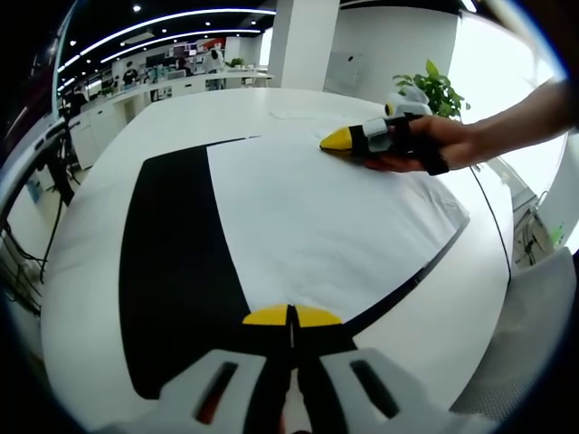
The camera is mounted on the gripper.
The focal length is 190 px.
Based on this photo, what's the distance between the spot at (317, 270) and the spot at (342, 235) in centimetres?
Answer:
Roughly 4.5cm.
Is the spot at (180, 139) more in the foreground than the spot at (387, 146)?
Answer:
No.
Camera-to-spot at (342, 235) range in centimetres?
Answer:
Roughly 17.0cm.
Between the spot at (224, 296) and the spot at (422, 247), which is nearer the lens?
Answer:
The spot at (224, 296).
